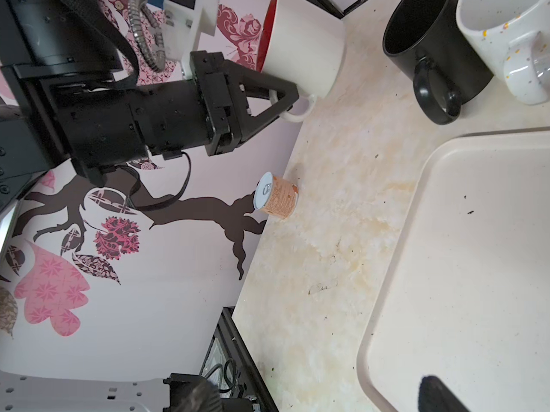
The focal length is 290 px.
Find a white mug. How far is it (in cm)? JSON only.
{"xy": [542, 33], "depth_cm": 19.3}
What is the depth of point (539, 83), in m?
0.192
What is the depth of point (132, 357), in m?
0.656
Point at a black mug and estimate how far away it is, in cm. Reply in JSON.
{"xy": [428, 48], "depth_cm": 27.0}
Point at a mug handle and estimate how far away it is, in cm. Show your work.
Location: (442, 115)
Endpoints: (414, 71), (457, 117)
Span in pixels = √((457 − 414)² + (117 − 71)²) = 63 px
Actual span ≈ 6.4 cm
Depth = focal length × actual span / span in pixels = 290 × 6.4 / 63 = 29.5 cm
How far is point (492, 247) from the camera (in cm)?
25.0
